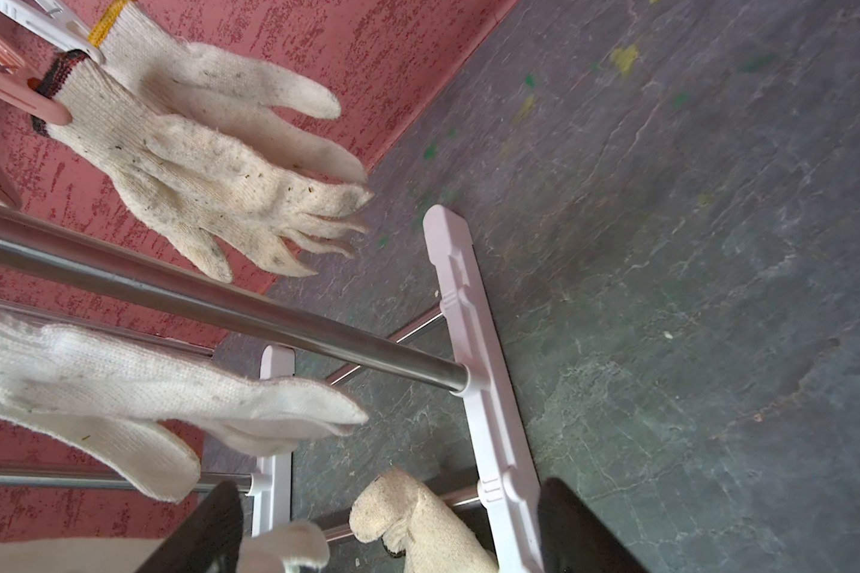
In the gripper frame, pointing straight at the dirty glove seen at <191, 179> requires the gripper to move up.
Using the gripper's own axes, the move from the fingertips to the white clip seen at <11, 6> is 23 cm left, 11 cm up and 22 cm forward.
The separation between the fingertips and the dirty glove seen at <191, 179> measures 25 cm.
